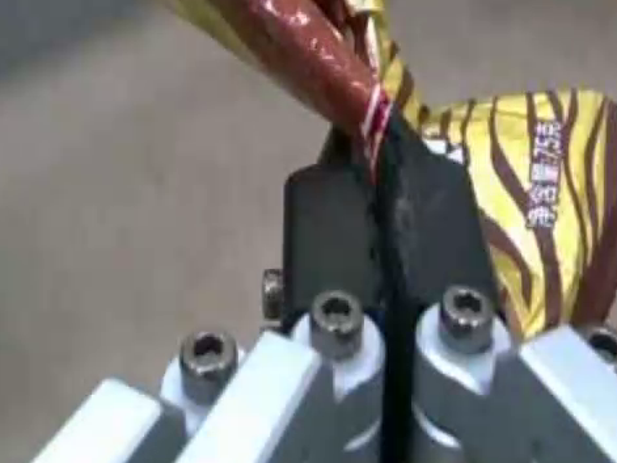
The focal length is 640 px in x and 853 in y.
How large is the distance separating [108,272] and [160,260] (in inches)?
1.89

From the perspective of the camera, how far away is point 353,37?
0.433 feet

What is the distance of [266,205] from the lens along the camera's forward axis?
65.1cm

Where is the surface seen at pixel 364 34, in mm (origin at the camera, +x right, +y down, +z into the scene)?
(12, -31, 131)

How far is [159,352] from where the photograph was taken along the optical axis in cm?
55.3

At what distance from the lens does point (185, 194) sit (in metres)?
0.65

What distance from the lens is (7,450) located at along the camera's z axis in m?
0.50

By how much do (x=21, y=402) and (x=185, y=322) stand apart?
139 millimetres

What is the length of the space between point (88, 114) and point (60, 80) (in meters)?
0.06

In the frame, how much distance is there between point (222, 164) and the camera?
677mm

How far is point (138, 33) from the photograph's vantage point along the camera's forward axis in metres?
0.79

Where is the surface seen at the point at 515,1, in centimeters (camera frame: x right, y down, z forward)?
(29.3, -24.4, 88.5)

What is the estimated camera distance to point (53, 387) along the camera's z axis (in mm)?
528

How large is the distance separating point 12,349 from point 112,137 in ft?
0.69

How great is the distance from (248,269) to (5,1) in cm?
37.0

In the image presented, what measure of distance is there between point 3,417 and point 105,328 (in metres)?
0.09

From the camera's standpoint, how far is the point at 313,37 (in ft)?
0.40

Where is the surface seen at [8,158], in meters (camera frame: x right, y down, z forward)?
(-0.314, -0.058, 0.658)
